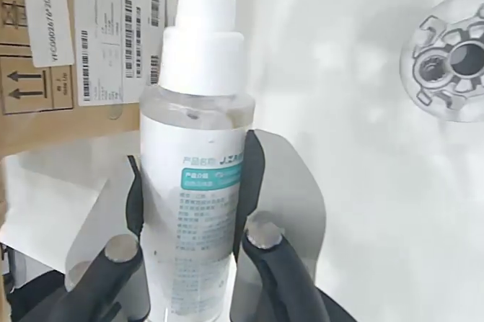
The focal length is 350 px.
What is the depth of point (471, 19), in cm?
15.0
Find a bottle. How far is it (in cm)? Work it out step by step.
Location: (196, 118)
Endpoints: (140, 128), (243, 143)
Size in the image = sqrt((243 - 140)**2 + (143 - 128)**2) = 104 px
Real size ~ 3.2 cm
Distance = focal length * real size / size in the image = 350 * 3.2 / 104 = 10.8 cm
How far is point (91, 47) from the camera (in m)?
0.24
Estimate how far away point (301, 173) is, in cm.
10.0
